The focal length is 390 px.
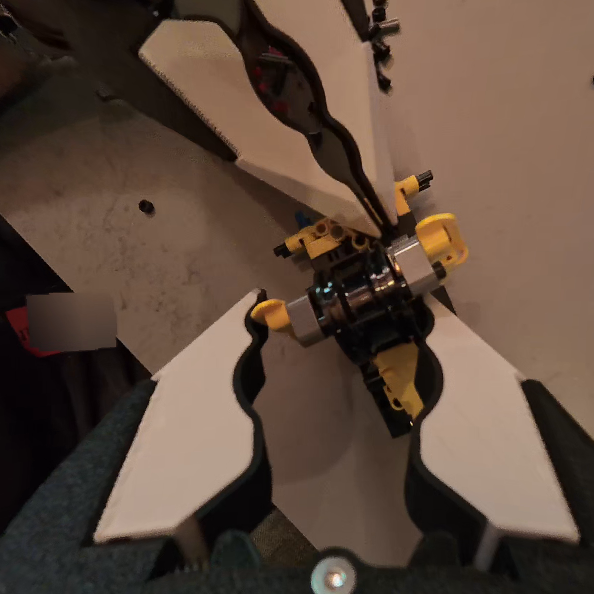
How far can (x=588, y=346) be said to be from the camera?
7.57 inches

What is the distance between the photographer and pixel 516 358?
20.3 centimetres

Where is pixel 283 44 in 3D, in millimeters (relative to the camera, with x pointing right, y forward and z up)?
(-3, 142, 83)

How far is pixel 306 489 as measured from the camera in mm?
235

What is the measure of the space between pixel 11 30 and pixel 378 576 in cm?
28.0

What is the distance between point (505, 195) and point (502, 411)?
168mm

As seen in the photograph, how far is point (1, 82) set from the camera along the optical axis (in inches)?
10.44

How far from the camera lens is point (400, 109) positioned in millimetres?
223

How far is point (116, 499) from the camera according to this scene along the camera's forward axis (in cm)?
6.8

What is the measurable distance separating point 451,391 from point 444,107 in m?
0.188

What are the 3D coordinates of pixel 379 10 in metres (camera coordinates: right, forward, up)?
(0.047, 0.223, 0.153)

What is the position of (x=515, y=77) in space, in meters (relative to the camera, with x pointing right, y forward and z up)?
(0.118, 0.207, 0.115)

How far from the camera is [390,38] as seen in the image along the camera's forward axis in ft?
0.740

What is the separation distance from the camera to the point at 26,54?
0.253 m

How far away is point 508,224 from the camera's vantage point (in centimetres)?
20.6
